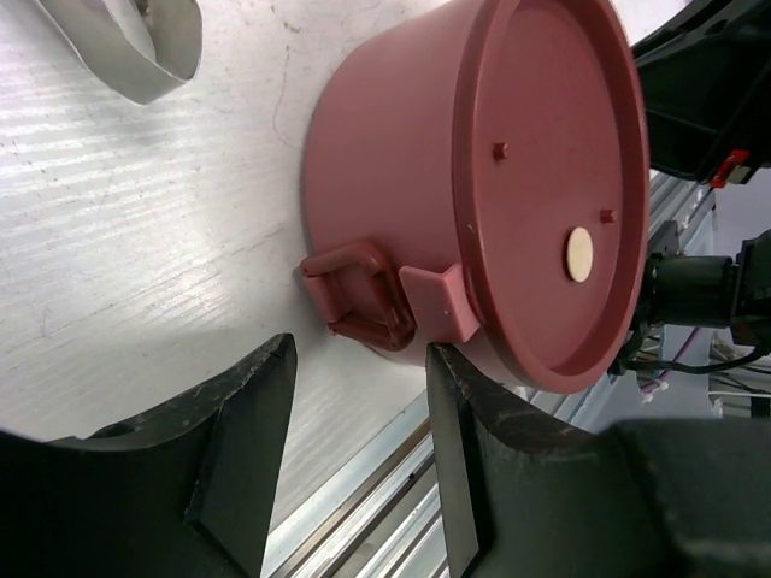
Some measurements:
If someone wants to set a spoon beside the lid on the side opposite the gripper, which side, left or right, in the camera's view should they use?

right

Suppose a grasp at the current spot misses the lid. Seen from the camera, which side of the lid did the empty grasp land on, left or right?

left

